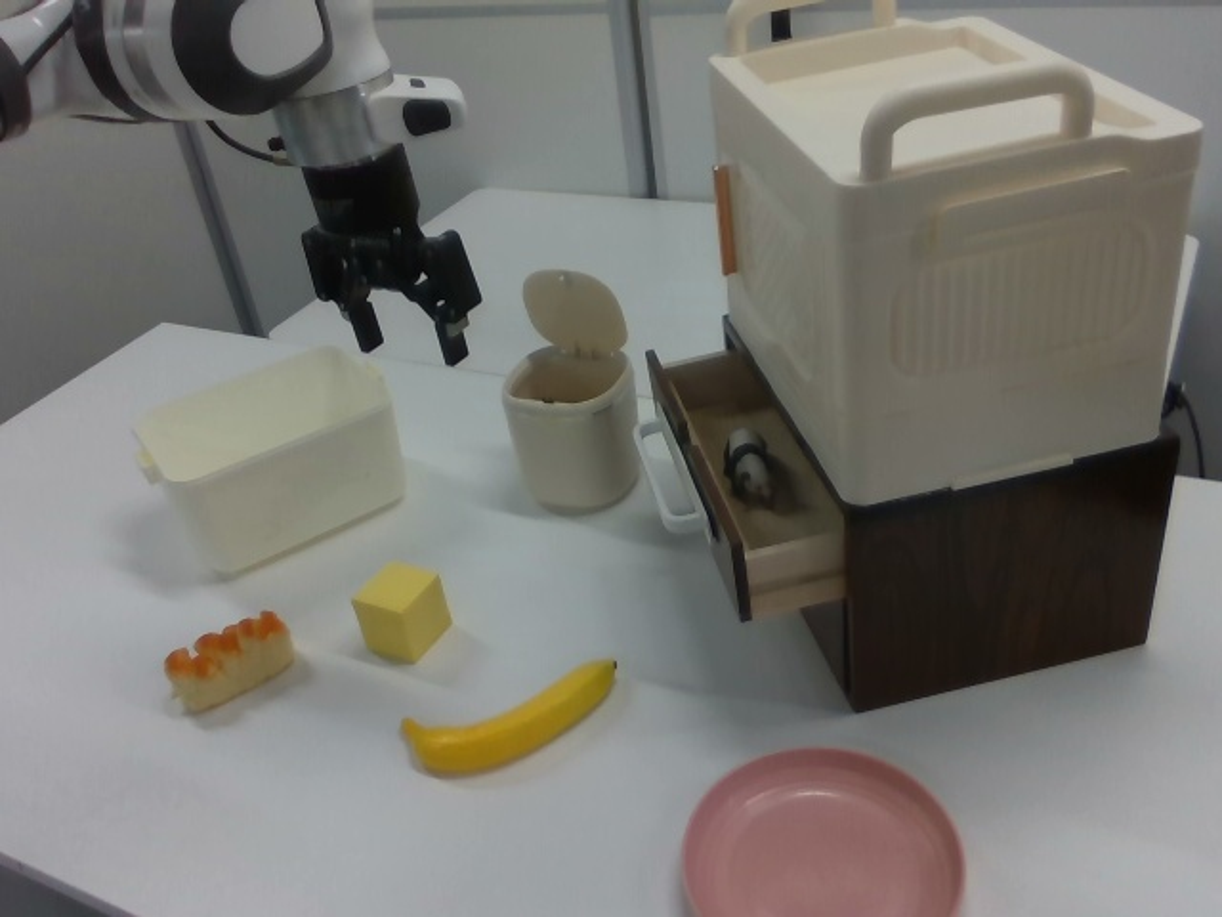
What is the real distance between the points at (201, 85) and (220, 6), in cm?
4.6
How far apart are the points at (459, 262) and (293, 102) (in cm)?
15.6
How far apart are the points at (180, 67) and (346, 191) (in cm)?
15.6
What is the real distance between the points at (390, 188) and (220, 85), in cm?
15.8
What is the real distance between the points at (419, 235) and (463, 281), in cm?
4.6
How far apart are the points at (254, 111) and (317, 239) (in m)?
0.182
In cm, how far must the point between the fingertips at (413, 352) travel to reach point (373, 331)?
4.5
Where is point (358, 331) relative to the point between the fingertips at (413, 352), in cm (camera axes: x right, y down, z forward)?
-4.5, -1.7, 0.6
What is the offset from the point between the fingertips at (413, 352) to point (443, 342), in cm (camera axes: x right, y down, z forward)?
3.1, -0.3, -4.4
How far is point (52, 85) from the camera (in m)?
0.719
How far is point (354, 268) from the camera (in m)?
0.873
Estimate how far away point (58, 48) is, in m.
0.719
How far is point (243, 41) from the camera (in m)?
0.683
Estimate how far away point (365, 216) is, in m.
0.823
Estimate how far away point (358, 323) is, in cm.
92.6
